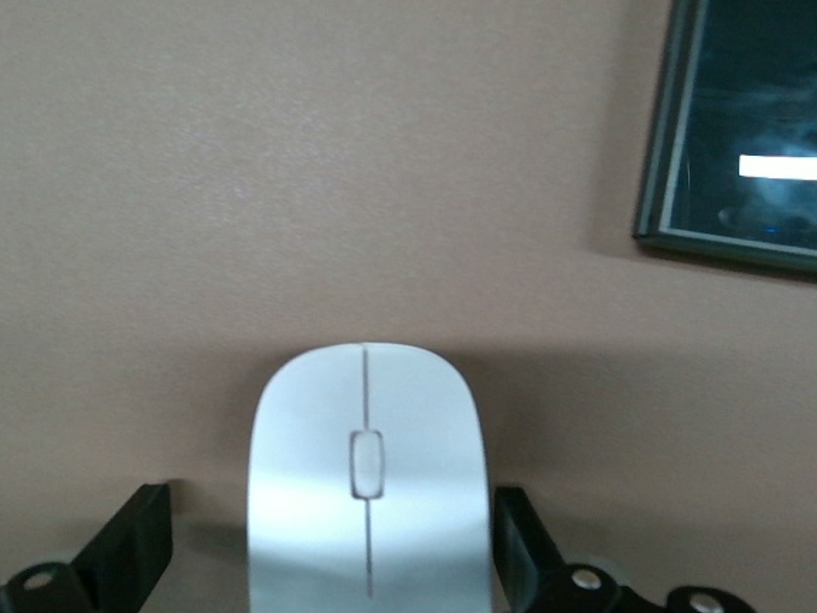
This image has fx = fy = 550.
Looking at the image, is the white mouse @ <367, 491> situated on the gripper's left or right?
right
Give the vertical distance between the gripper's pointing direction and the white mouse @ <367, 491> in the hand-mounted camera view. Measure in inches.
up: 0.8
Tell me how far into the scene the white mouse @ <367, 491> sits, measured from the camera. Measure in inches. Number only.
4.9
